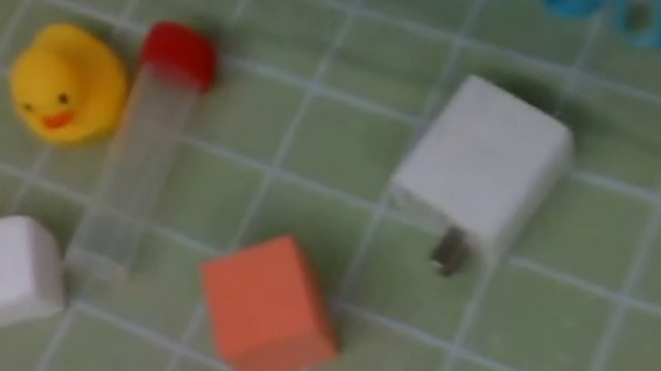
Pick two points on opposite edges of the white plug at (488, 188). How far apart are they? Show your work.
Real span: about 5.0 cm
Opposite edges: (422, 138), (528, 218)
Span in pixels = sqrt((528 - 422)^2 + (218 - 138)^2) = 133 px
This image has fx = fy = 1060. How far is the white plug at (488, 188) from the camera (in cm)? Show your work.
Distance = focal length * real span / span in pixels = 1060 * 5.0 / 133 = 39.8 cm
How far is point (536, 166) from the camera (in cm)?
39.2
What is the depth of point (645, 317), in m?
0.391
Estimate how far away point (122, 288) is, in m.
0.435
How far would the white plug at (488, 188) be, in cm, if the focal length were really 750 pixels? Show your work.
Distance = focal length * real span / span in pixels = 750 * 5.0 / 133 = 28.2 cm
